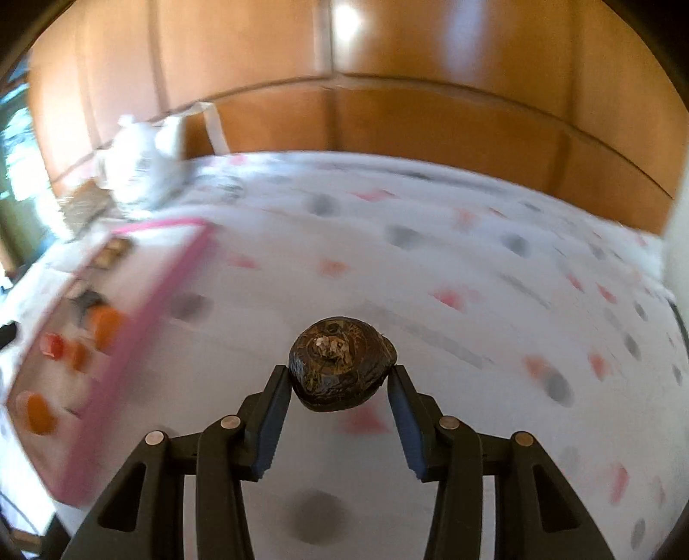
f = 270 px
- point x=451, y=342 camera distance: 17.4 cm.
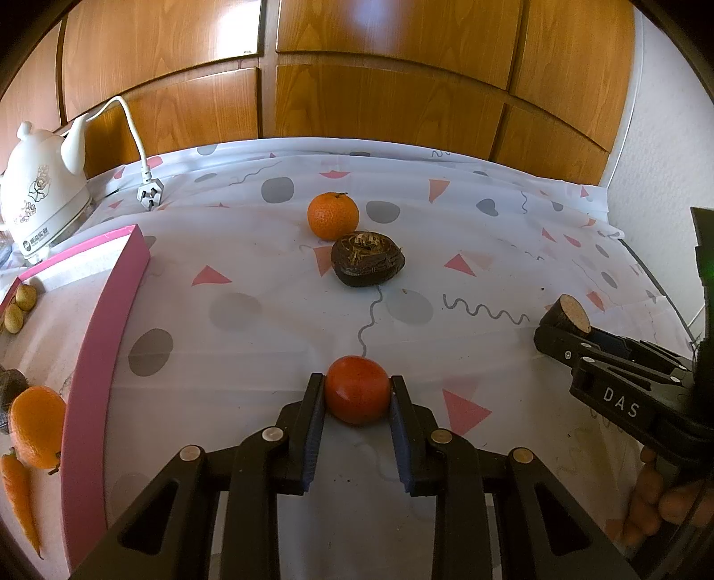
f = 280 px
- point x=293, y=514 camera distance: 8.0 cm.
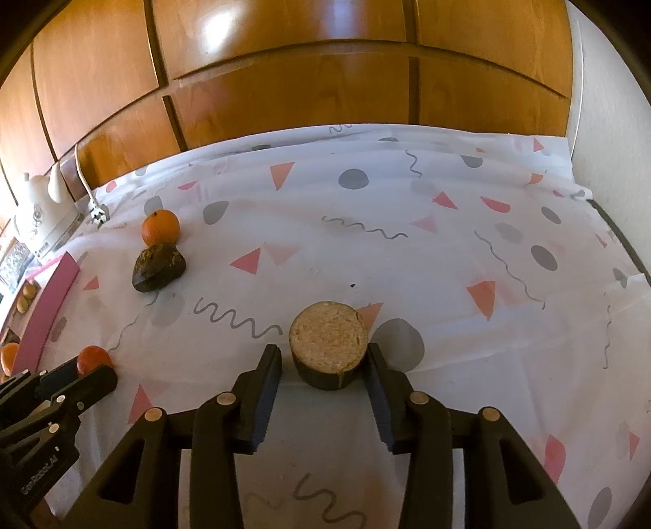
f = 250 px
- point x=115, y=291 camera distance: 17.0 cm.
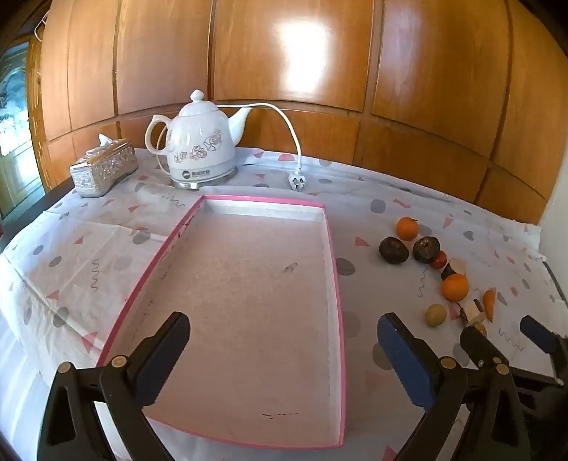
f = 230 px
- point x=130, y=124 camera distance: 55.1 cm.
